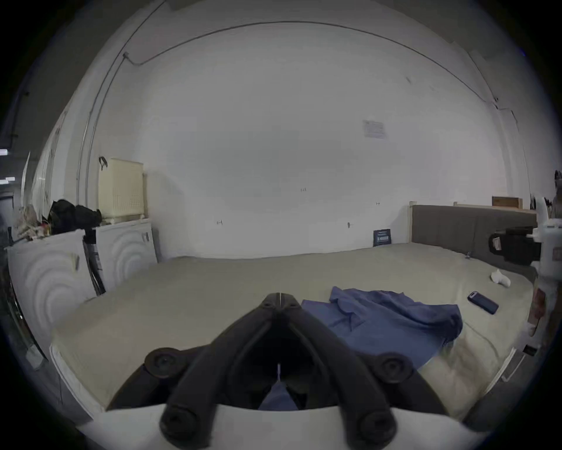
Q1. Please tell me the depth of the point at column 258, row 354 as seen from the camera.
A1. 6.8 centimeters

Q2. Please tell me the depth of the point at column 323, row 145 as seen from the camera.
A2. 116.1 centimeters

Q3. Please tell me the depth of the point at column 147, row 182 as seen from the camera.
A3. 119.6 centimeters

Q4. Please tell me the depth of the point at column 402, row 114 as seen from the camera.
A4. 109.4 centimeters

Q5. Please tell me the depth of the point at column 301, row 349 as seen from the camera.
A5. 6.9 centimeters

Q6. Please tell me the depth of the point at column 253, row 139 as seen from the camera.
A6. 115.8 centimeters

